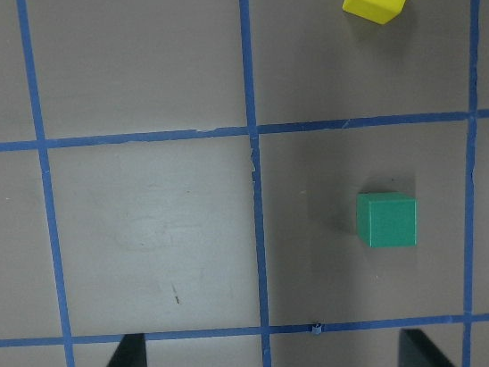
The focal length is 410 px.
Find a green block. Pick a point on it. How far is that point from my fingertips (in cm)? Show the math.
Where the fingertips would meet: at (269, 339), depth ~ 16.0 cm
Green block: at (386, 214), depth ~ 42.6 cm
Forward = object depth - fingertip depth = 42.6 - 16.0 = 26.6 cm
Right of the fingertips ~ 14.1 cm
Down from the fingertips ~ -3.2 cm
Distance = sqrt(forward**2 + right**2 + down**2) = sqrt(26.6**2 + 14.1**2 + (-3.2)**2) = 30.3 cm
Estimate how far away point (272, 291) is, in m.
0.49
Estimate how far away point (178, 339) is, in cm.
50.2
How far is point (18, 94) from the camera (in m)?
0.46
